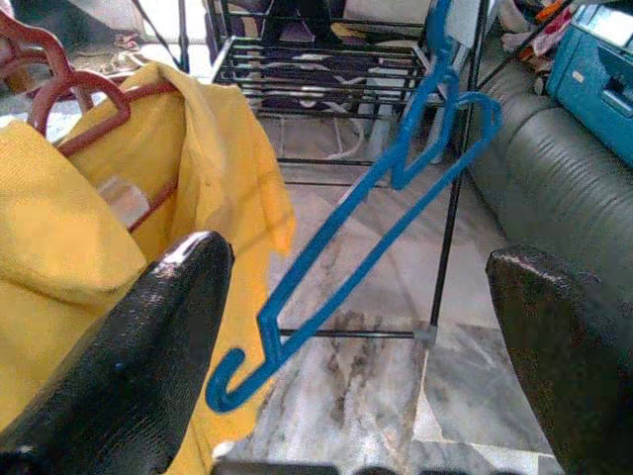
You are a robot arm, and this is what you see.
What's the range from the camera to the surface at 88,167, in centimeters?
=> I'd estimate 23.7 centimeters.
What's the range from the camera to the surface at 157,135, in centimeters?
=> I'd estimate 26.6 centimeters.
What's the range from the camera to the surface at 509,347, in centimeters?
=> I'd estimate 9.3 centimeters.
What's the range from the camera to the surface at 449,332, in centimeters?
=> I'd estimate 100.6 centimeters.
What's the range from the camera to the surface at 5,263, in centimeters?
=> I'd estimate 17.0 centimeters.
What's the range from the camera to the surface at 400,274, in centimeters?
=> I'd estimate 113.3 centimeters.
